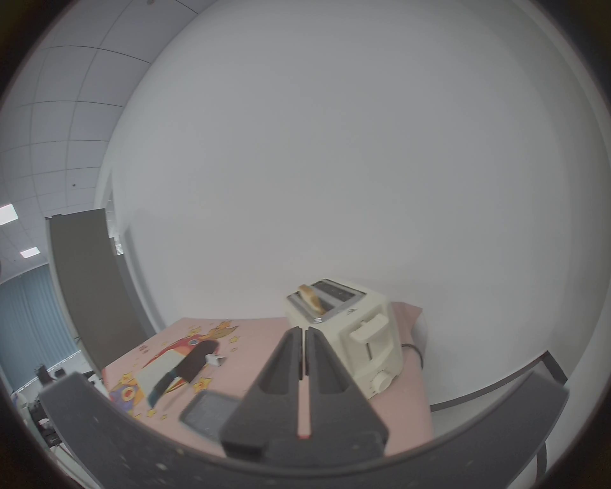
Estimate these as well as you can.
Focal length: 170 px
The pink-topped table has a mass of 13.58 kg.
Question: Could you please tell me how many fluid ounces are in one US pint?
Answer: There are 16 US fluid ounces in one US pint.

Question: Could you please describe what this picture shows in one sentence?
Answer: A wide-angle view past a dark gripper shows a cream toaster with bread in one slot on a pink-covered table, beside a plain white wall.

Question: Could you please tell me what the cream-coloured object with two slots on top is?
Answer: A toaster

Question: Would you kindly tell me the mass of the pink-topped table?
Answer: The pink-topped table has a mass of 13.58 kg.

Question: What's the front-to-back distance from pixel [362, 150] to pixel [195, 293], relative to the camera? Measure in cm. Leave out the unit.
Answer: 34.8

